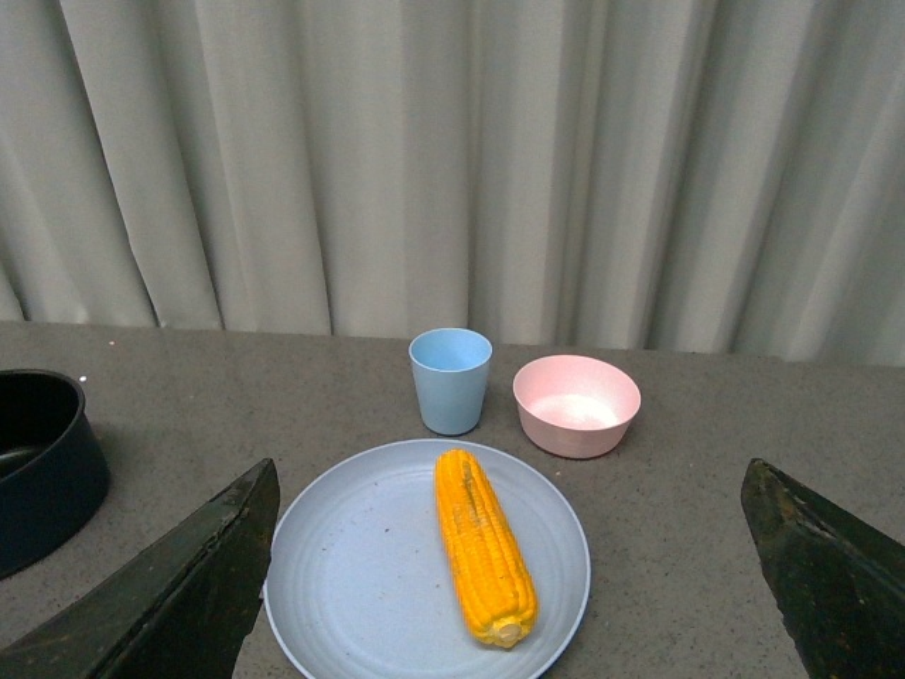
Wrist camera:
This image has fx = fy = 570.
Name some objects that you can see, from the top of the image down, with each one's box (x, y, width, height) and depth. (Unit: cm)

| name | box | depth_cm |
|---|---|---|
| gray curtain | [0, 0, 905, 365] | 59.9 |
| blue cup | [409, 328, 83, 108] | 57.3 |
| pink bowl | [513, 355, 128, 103] | 58.7 |
| black pot | [0, 369, 110, 210] | 41.3 |
| light gray plate | [264, 439, 326, 240] | 40.2 |
| yellow corn cob | [434, 448, 105, 200] | 34.1 |

